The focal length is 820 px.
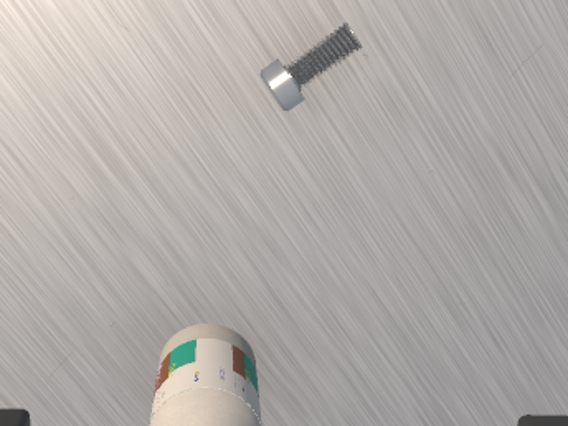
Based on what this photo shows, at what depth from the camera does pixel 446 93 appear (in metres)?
0.332

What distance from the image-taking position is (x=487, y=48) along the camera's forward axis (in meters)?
0.328

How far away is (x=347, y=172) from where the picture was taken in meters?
0.338

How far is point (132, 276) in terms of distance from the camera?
34.5 cm

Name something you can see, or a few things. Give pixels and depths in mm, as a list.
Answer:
- bolt (307, 66): 312 mm

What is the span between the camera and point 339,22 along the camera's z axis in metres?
0.320

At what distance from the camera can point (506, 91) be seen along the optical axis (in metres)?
0.334

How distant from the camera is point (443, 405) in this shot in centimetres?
37.4

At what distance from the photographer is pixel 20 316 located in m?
0.346
